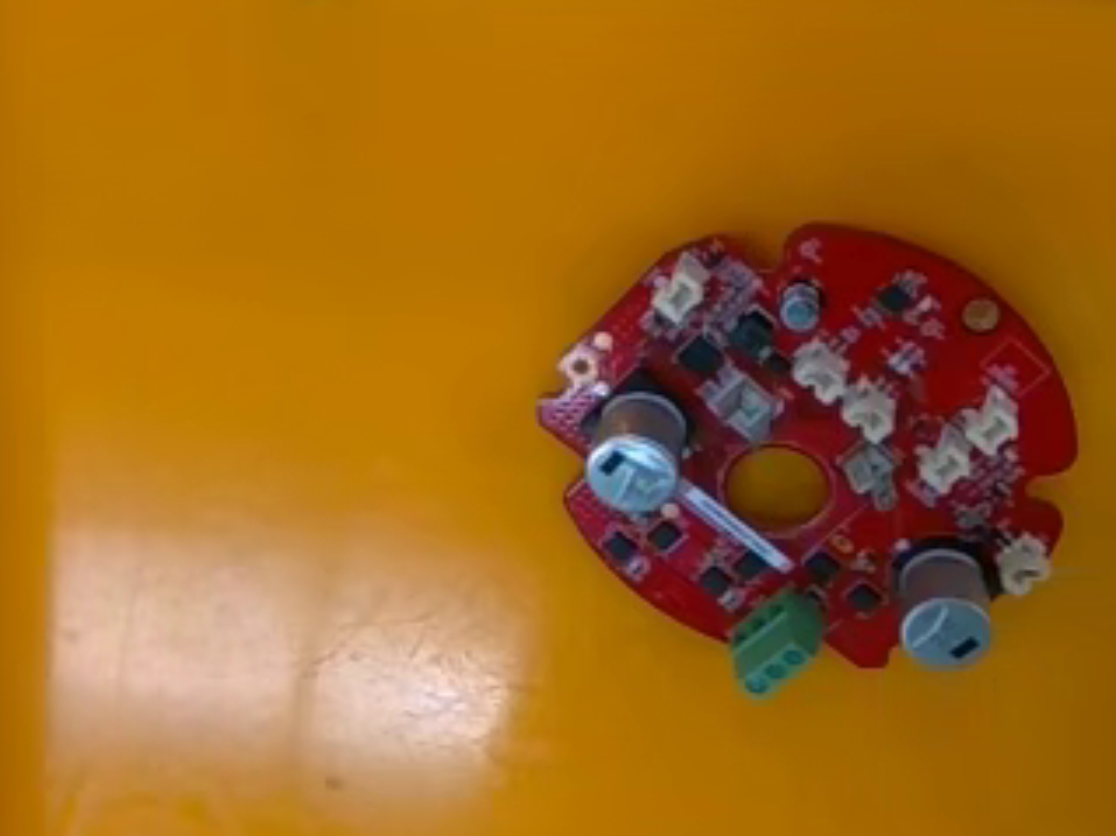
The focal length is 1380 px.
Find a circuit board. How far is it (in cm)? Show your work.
Pixel: (806, 438)
Edges: (633, 286), (996, 599)
Apparent size = sqrt((996 - 633)**2 + (599 - 286)**2) = 479 px
Real size ~ 8.9 cm
Depth = focal length * real size / apparent size = 1380 * 8.9 / 479 = 25.6 cm
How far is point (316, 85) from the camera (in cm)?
23.4
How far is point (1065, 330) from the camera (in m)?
0.25
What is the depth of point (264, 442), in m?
0.26
